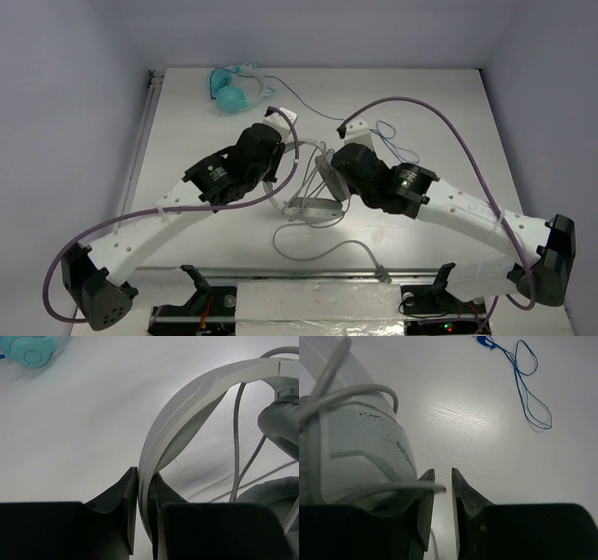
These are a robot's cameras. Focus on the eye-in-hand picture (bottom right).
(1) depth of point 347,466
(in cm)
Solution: 9.0
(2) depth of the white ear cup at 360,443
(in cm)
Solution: 9.4
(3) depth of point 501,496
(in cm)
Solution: 36.4
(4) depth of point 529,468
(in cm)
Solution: 37.8
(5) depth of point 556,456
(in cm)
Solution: 39.1
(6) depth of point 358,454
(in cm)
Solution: 9.2
